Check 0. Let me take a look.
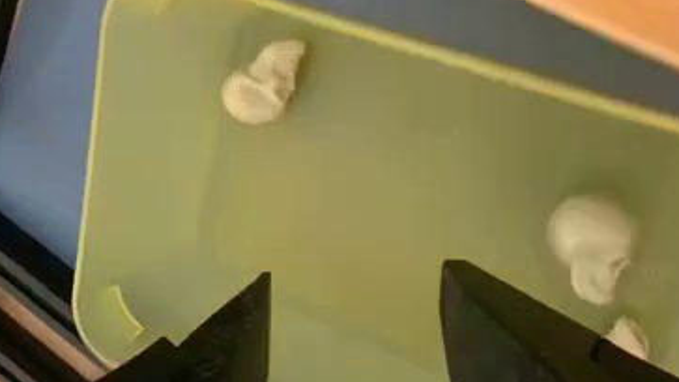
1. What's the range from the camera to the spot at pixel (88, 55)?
24.6 centimetres.
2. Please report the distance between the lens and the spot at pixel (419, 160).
20.9 centimetres.
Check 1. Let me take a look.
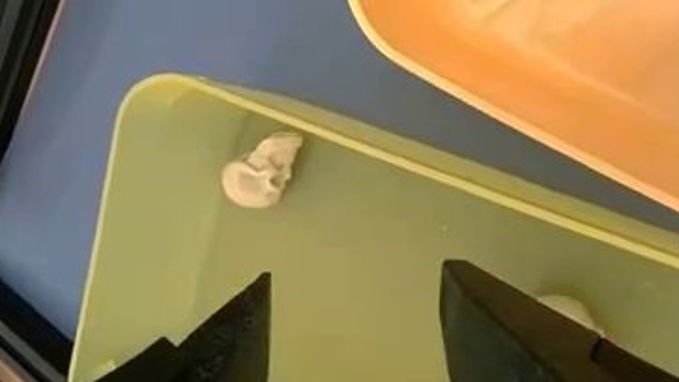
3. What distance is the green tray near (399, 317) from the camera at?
22.5 centimetres.
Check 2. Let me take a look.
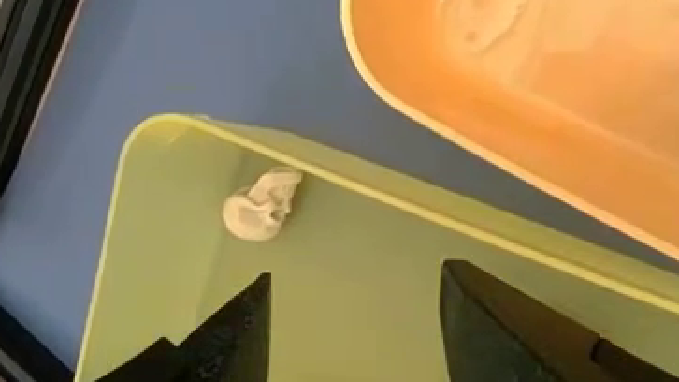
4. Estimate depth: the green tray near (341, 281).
23.1 centimetres.
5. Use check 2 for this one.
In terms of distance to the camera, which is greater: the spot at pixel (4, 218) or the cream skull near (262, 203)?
The spot at pixel (4, 218).
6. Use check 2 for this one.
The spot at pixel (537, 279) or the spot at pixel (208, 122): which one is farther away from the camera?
The spot at pixel (537, 279).
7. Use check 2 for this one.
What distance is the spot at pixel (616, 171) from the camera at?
18.7 centimetres.
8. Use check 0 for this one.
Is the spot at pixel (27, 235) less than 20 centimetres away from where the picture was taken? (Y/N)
N.
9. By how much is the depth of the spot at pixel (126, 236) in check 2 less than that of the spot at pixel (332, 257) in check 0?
4.3 centimetres.
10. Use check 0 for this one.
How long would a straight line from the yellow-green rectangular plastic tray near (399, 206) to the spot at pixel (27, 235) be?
19.1 centimetres.
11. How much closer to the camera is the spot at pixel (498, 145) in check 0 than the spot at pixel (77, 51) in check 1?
5.5 centimetres.
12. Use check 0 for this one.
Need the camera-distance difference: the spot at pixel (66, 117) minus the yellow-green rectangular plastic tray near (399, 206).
4.3 centimetres.
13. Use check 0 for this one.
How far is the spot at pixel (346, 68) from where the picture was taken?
20.8 centimetres.
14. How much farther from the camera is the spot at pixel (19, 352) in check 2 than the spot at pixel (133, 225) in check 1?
9.3 centimetres.
